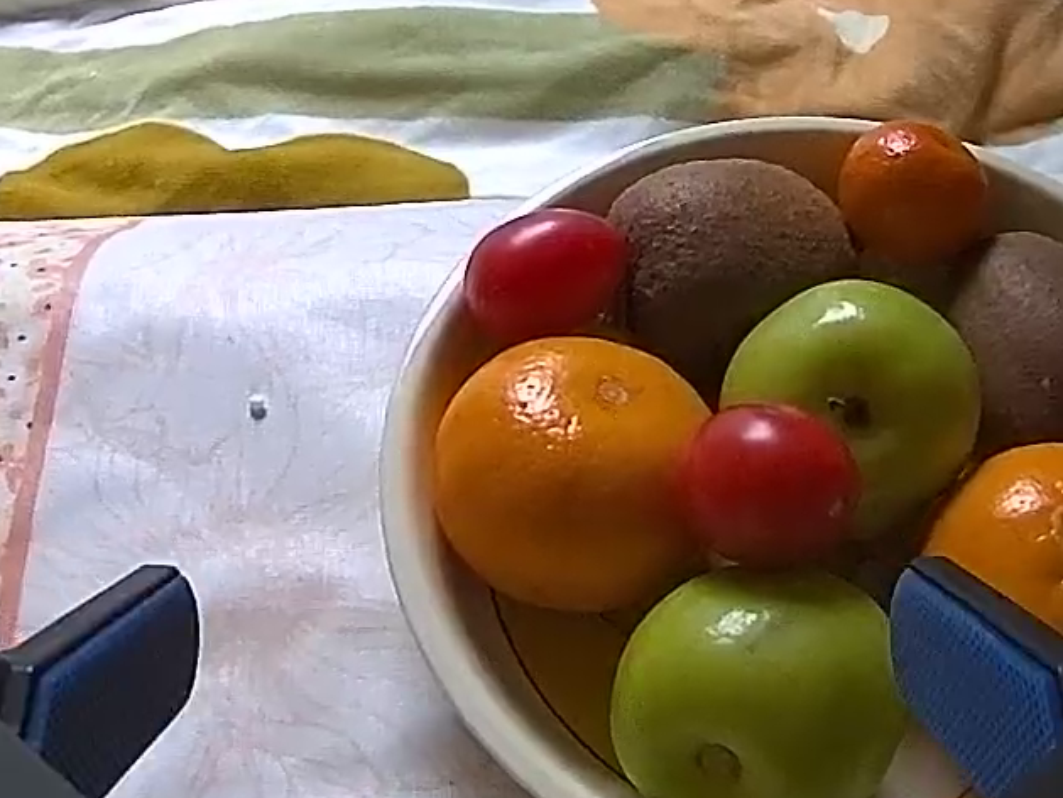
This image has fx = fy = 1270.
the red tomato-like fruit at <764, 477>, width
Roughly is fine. Roughly 33 mm.
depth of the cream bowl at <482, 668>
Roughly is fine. Roughly 234 mm.
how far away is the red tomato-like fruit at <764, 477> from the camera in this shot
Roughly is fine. Roughly 220 mm.
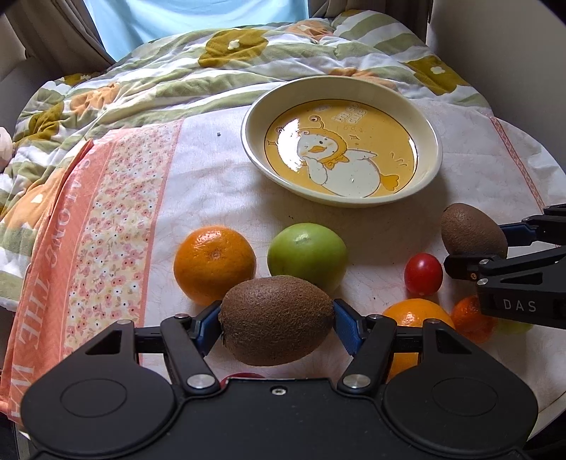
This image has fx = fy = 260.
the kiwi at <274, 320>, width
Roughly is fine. Roughly 56 mm.
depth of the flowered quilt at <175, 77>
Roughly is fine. Roughly 718 mm.
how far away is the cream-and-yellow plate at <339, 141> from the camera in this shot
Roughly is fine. Roughly 258 mm.
